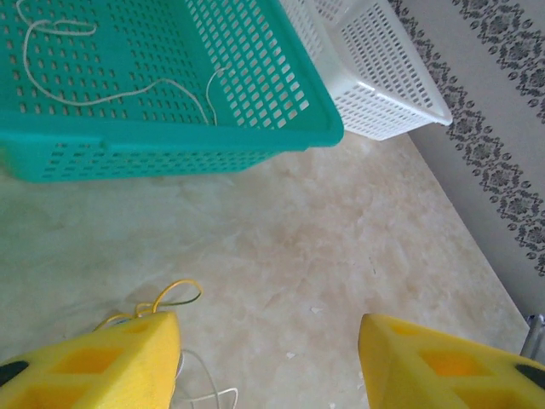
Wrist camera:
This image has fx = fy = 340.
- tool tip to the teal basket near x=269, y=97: 10.4 in
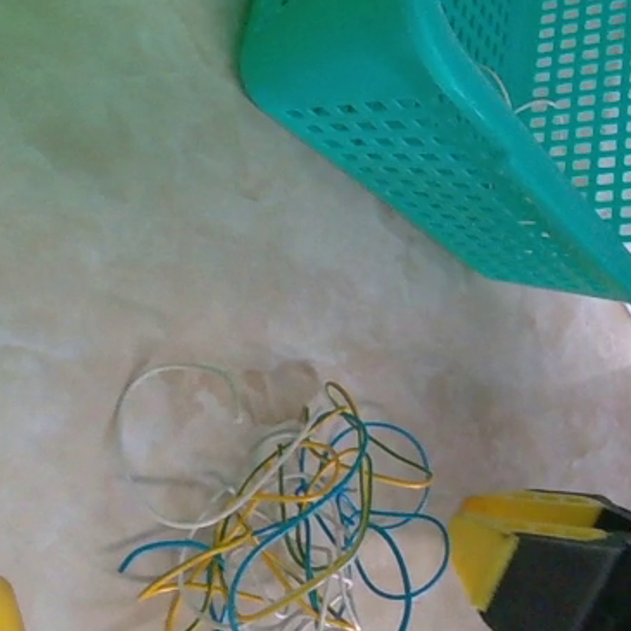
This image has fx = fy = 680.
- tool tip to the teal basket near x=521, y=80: 15.4 in
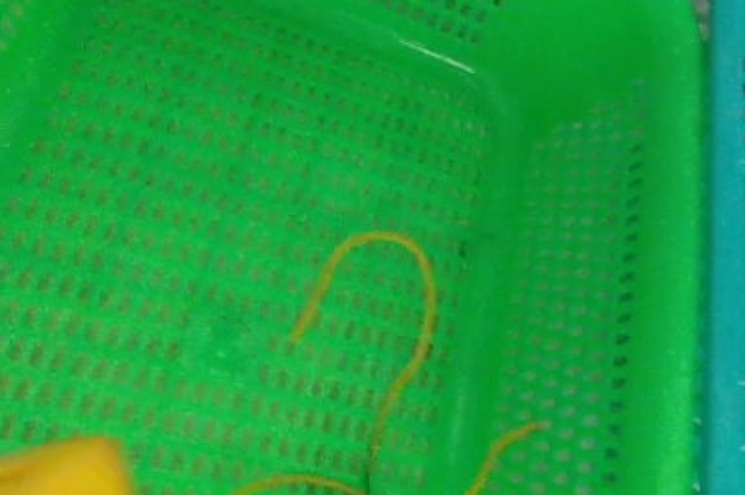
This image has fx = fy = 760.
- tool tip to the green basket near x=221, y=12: 10.8 in
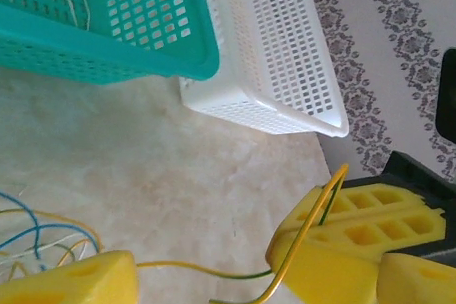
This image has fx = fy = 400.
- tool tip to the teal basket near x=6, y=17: 6.7 in
